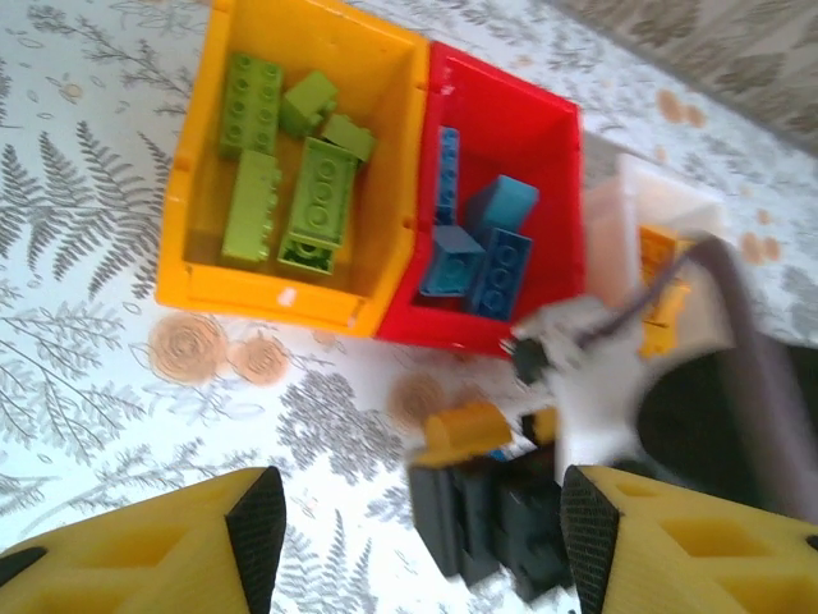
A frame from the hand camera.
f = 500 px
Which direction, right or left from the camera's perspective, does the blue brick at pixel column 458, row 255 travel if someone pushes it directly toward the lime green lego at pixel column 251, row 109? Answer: left
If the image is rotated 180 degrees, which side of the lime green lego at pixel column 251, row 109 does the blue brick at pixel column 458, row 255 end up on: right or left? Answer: left
